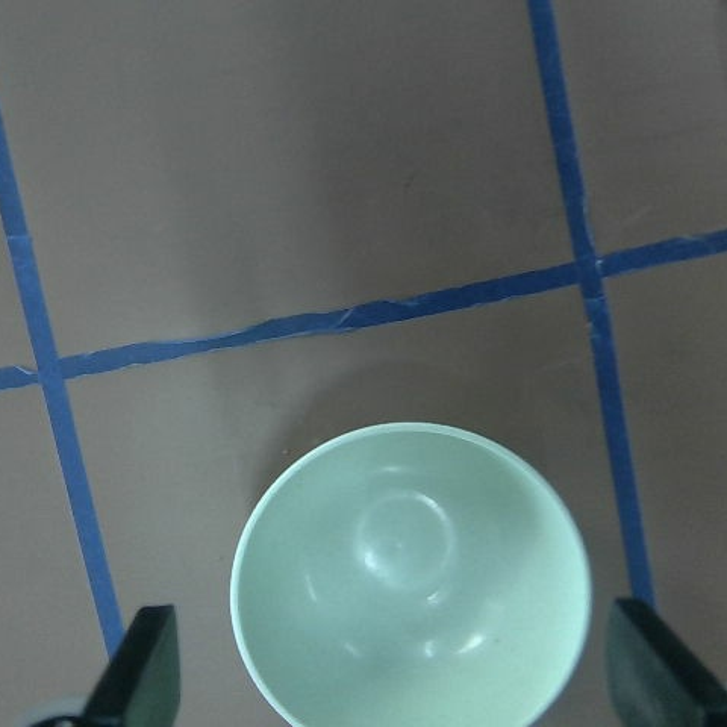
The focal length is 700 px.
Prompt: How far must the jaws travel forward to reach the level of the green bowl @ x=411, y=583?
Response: 14.6 cm

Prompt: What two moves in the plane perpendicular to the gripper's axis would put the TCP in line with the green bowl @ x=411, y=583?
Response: right 2.1 cm and down 5.6 cm

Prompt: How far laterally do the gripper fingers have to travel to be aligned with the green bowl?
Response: right 2.1 cm

